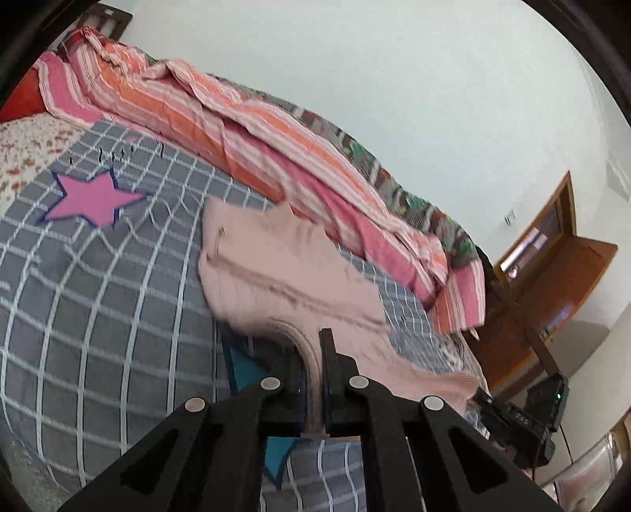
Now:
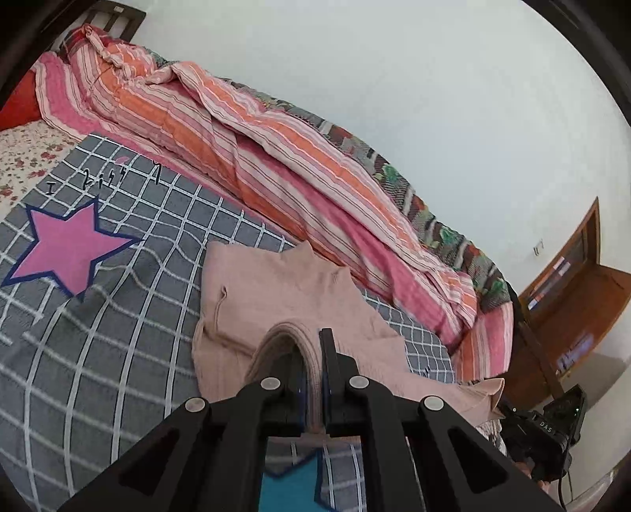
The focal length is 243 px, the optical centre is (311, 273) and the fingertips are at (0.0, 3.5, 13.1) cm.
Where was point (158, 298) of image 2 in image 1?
[169, 237]
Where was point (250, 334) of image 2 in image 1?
[243, 259]
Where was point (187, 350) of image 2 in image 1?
[194, 270]
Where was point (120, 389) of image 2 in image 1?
[142, 289]
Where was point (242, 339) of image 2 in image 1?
[237, 263]
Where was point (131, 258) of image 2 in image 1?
[148, 206]
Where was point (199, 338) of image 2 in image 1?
[203, 261]
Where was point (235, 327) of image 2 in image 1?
[231, 253]
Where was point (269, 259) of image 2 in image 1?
[255, 215]
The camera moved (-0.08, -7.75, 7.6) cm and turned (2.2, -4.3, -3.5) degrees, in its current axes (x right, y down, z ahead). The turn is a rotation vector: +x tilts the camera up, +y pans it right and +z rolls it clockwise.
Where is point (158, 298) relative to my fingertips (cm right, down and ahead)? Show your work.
Same point in image 1: (169, 237)
Lens distortion: too large to triangulate
Estimated depth ≈ 22.3 cm
Right of the camera ≈ -16.5 cm
Down from the camera ≈ 2.6 cm
Offset = (right, down, depth) - fingertips = (-16.5, 2.6, 22.3) - (0.0, 3.5, 13.1) = (-16.5, -0.9, 9.2) cm
Between the fingers? no
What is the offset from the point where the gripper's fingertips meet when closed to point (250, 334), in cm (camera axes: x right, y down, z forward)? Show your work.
Same point in image 1: (243, 259)
Lens distortion: small
Corrected for the turn = (243, 259) rotated by (-2.2, 4.3, 3.5) degrees = (263, 265)
Shift in y = 265 - 334 = -69 px
Pixels from centre = 265 - 273 = -8 px
Depth = (focal length * move down - pixels from centre * move ahead) / shift = (243 * (-7.75) - (-8) * 7.6) / (-69) = (-1883.25 - (-60.8)) / (-69) = -1822.45 / (-69) = 26.4 cm
Right of the camera ≈ -7.0 cm
Down from the camera ≈ 6.9 cm
Offset = (right, down, depth) - fingertips = (-7.0, 6.9, 26.4) - (0.0, 3.5, 13.1) = (-7.0, 3.4, 13.3) cm
Between the fingers? no
